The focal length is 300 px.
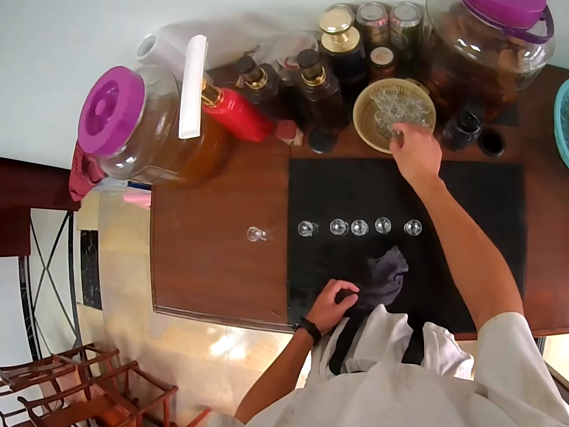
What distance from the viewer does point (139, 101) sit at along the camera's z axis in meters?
0.456

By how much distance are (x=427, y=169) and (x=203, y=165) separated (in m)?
0.473

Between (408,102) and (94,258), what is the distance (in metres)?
2.287

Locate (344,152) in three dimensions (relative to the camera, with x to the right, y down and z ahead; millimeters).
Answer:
(129, -135, 646)

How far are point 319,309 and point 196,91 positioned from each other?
450mm

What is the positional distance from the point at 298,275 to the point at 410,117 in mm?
417

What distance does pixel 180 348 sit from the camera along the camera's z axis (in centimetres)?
164.6

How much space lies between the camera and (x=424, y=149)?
436 mm

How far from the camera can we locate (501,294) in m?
0.282

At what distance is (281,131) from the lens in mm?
611

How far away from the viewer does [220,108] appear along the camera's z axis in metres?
0.548

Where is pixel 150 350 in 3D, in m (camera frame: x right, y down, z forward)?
(-0.907, 0.843, 1.681)

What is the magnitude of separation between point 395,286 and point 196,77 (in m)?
0.541

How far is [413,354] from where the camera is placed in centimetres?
37.4

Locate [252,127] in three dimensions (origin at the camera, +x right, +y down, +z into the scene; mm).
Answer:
(-74, -187, 640)

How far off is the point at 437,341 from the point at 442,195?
242 millimetres

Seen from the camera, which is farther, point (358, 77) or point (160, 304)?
point (160, 304)

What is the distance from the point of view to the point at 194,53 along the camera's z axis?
47.0 centimetres

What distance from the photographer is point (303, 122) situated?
0.694m
